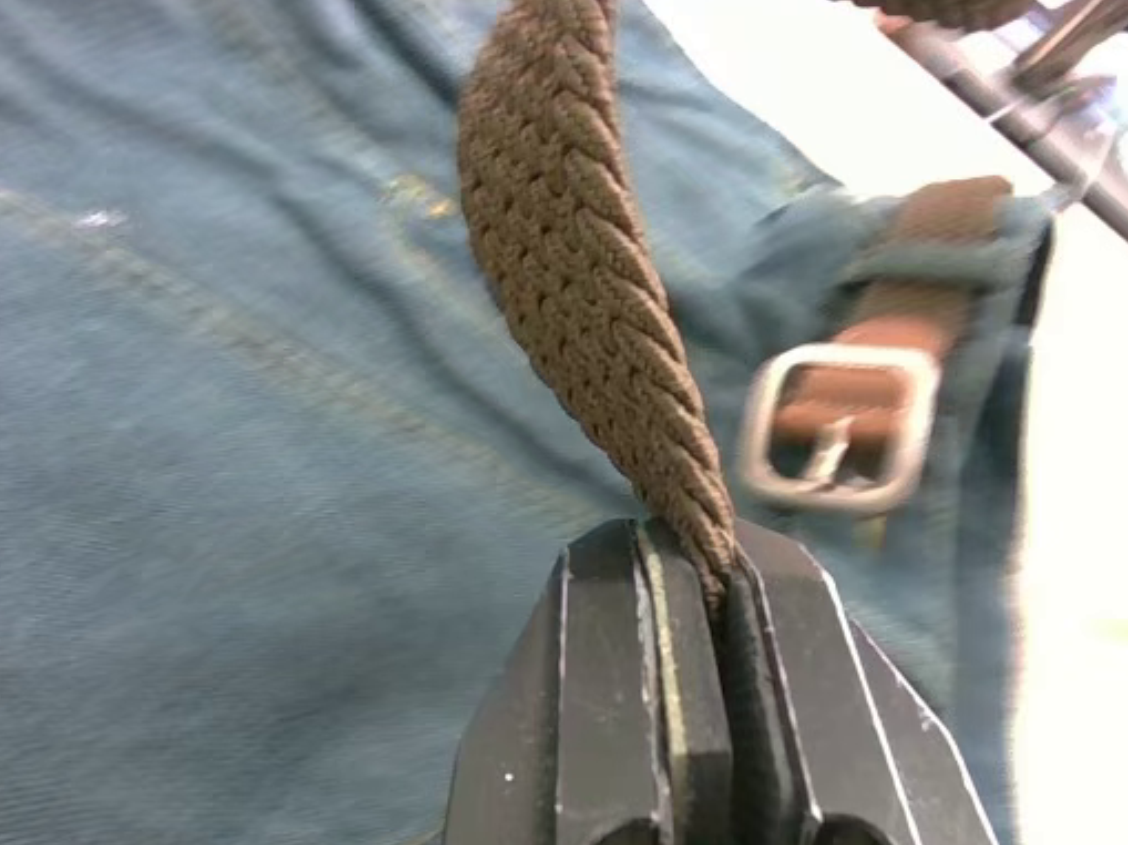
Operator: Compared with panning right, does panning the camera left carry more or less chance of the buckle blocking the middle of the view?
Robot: less
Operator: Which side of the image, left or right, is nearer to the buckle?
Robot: right
